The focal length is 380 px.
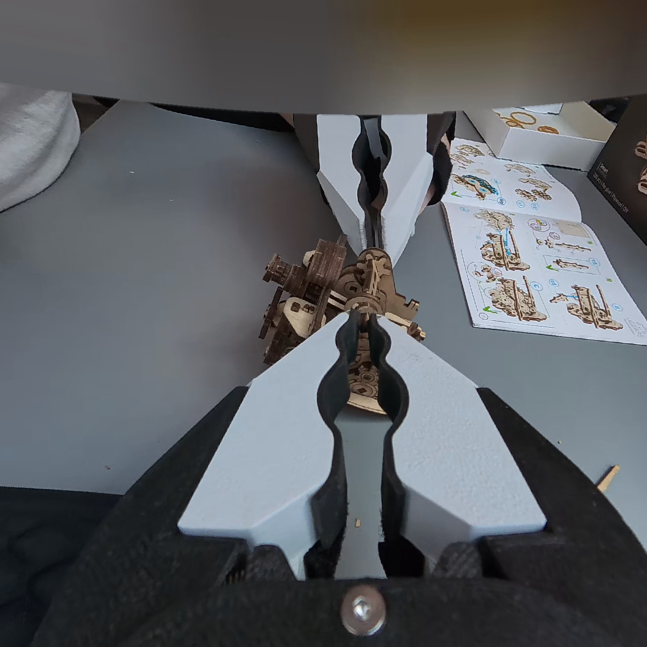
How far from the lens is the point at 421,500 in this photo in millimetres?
65

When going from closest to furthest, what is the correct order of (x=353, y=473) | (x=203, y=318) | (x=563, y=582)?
(x=563, y=582) → (x=353, y=473) → (x=203, y=318)

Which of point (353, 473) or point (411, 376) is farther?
point (353, 473)

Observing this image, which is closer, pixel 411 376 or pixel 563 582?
pixel 563 582

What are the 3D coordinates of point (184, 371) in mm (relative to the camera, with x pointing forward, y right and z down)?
(200, -68, 25)

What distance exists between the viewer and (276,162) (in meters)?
0.353

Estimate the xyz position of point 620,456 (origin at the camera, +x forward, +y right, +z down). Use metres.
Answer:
(0.180, 0.159, 0.071)

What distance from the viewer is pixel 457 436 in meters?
0.077

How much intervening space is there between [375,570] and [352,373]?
0.079 metres

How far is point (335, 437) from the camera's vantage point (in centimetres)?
8.0

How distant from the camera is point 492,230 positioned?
0.310 metres

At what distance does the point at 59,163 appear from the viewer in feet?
0.976

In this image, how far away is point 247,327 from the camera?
0.222 metres

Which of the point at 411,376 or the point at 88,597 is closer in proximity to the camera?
the point at 88,597

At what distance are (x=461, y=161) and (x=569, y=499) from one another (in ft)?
1.308

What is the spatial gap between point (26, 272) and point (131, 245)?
0.055 metres

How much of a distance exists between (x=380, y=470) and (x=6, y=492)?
13.8cm

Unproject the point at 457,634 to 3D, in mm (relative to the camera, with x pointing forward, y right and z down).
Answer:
(44, 17, 39)

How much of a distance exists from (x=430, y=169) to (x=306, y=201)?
14.2cm

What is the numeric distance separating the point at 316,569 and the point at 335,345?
9.4 centimetres

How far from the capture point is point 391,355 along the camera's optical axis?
0.346ft

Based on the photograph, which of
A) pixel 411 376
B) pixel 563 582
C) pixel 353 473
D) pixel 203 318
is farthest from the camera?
pixel 203 318

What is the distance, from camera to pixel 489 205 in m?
0.340
